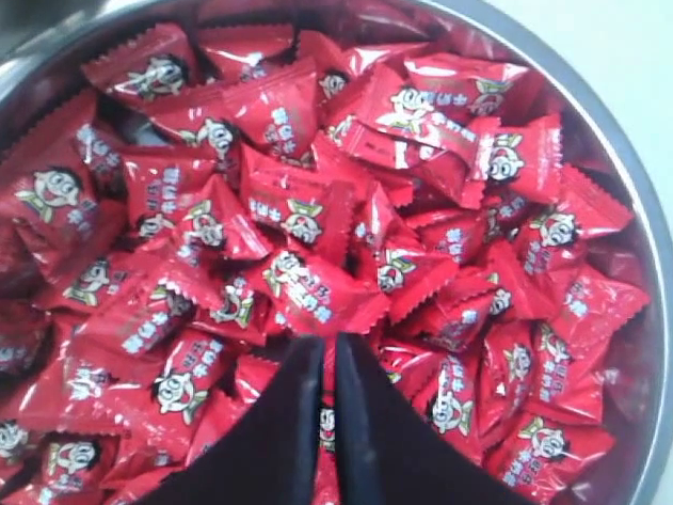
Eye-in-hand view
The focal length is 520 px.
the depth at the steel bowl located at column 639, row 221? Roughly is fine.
16 centimetres.
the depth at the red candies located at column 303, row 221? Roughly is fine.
16 centimetres.
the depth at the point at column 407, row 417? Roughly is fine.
8 centimetres.
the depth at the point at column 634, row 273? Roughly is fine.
17 centimetres.
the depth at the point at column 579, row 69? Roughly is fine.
19 centimetres.
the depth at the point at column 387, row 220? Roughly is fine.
16 centimetres.
